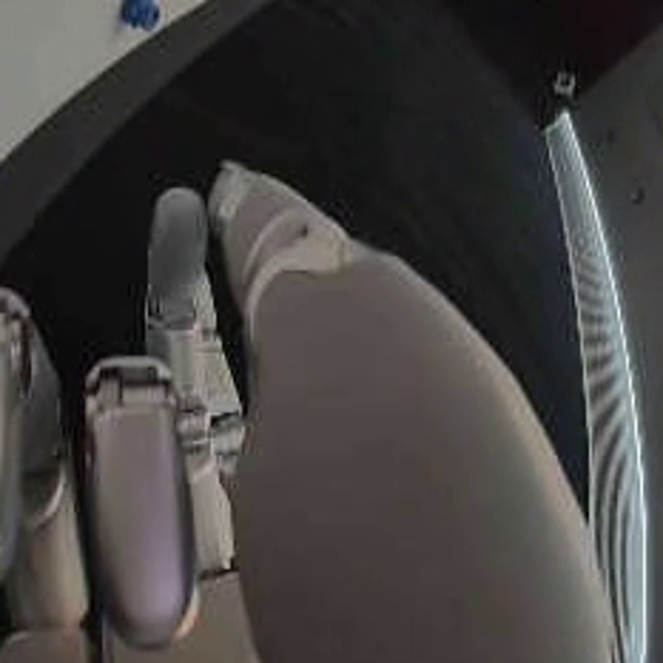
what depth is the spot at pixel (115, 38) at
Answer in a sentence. The spot at pixel (115, 38) is at a depth of 8.0 inches.
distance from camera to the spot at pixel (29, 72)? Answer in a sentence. Seen from the camera, the spot at pixel (29, 72) lies at a depth of 5.6 inches.
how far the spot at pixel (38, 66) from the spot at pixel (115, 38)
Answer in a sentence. In the real scene, the spot at pixel (38, 66) and the spot at pixel (115, 38) are separated by 2.9 inches, point to point.
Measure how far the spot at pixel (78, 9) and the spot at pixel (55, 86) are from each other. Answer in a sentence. The distance from the spot at pixel (78, 9) to the spot at pixel (55, 86) is 1.6 inches.
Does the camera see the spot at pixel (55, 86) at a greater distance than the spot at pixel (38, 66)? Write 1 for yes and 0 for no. 1
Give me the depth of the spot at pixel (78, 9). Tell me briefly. The spot at pixel (78, 9) sits 6.0 inches from the camera.
